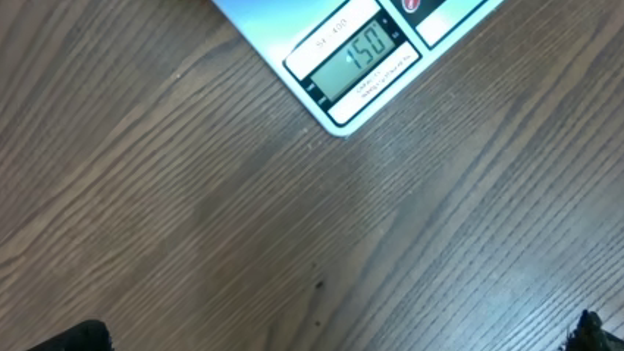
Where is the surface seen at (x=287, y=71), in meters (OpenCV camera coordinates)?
(-0.014, -0.063, 0.289)

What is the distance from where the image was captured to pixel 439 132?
309 mm

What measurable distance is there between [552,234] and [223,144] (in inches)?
9.03

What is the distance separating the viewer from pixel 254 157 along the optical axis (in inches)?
12.45

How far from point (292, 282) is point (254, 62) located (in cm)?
14.8

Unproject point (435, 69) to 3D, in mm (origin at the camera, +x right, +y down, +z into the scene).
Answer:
(80, -69, 305)

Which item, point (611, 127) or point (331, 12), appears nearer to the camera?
point (331, 12)

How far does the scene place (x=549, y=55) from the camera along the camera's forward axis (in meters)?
0.301

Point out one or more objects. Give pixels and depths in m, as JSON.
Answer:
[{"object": "scale", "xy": [361, 47], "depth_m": 0.290}]

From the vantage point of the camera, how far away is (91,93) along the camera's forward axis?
0.316 m

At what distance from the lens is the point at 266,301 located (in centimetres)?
32.7

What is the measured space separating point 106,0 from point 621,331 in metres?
0.412

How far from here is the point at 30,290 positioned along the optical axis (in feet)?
1.090

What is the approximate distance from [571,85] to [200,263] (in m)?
0.274

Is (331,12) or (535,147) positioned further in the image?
(535,147)

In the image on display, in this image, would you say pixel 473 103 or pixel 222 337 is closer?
pixel 473 103

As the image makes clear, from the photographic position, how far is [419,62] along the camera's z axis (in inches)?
11.45

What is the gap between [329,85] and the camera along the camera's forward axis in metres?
0.293
